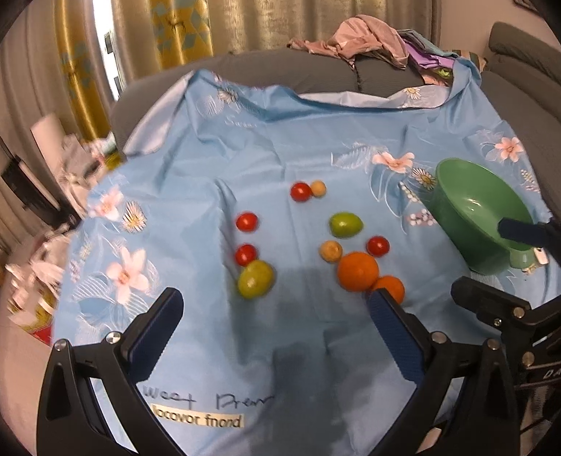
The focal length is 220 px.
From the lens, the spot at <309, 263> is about 27 centimetres away.
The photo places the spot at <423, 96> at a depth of 51 centimetres.
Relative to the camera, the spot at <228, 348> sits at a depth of 18 centimetres.
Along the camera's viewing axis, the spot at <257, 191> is 35 centimetres out.
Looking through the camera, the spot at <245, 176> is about 35 centimetres away.
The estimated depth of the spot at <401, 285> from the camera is 20 centimetres.
